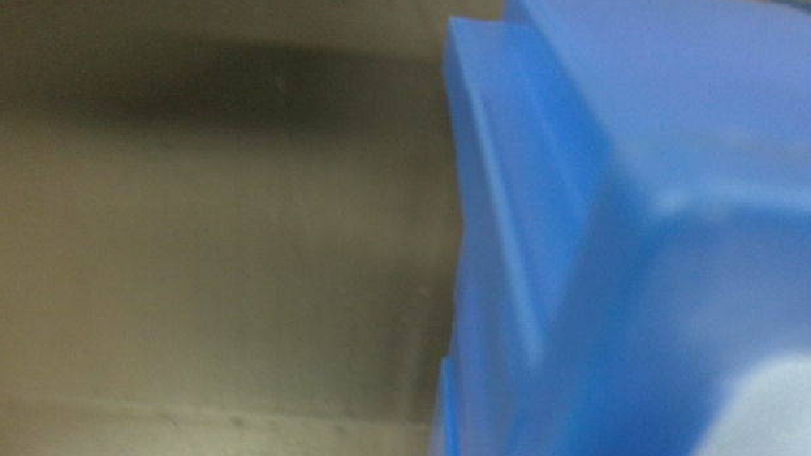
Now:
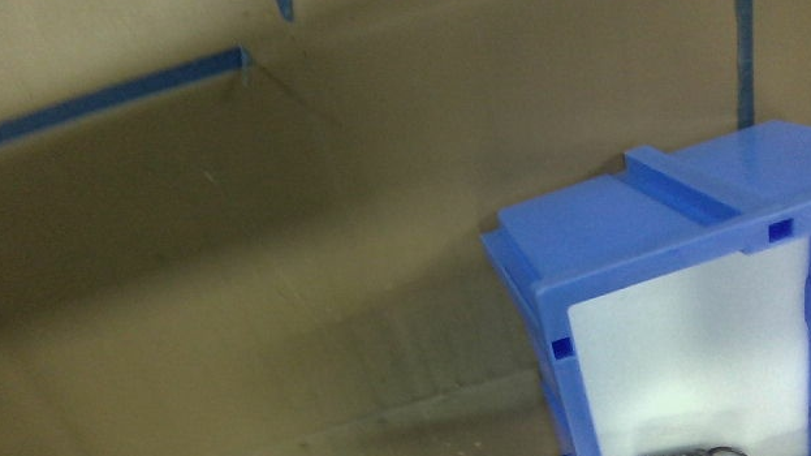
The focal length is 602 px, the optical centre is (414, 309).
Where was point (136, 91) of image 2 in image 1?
out of view
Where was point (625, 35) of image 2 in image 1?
out of view
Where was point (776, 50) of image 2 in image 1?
out of view
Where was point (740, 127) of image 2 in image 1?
out of view
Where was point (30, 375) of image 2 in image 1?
out of view
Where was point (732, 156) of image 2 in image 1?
out of view
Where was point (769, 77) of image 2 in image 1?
out of view
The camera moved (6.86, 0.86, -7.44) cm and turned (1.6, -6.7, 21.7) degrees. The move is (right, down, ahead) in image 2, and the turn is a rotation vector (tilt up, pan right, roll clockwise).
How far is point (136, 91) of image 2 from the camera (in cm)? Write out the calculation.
Same point in image 1: out of view, so can't triangulate
Estimated depth ≈ 32.3 cm
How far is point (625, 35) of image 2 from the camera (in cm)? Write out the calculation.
Same point in image 1: out of view, so can't triangulate
Estimated depth ≈ 33.4 cm
